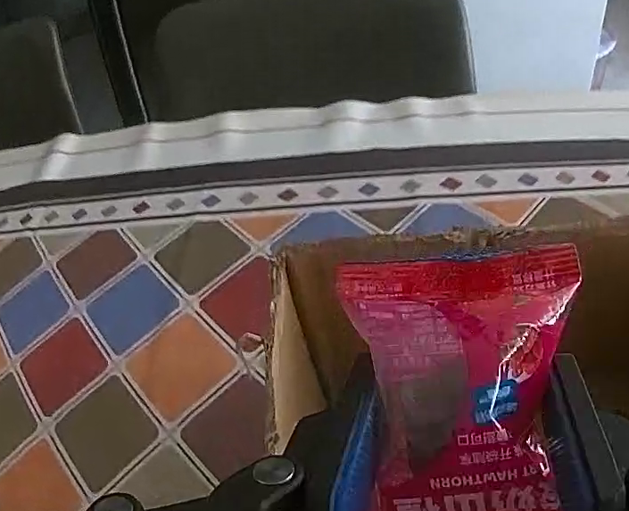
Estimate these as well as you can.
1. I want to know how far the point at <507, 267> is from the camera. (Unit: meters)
Maybe 0.109 meters.
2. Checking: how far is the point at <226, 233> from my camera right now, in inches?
Its depth is about 18.3 inches.
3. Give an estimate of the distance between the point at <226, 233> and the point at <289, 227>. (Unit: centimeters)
Just about 5.5 centimeters.
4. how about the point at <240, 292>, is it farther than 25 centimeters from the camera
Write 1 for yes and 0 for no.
1
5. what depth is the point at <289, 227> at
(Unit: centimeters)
Estimated at 46.0 centimeters.
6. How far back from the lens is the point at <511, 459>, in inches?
Approximately 3.9 inches.
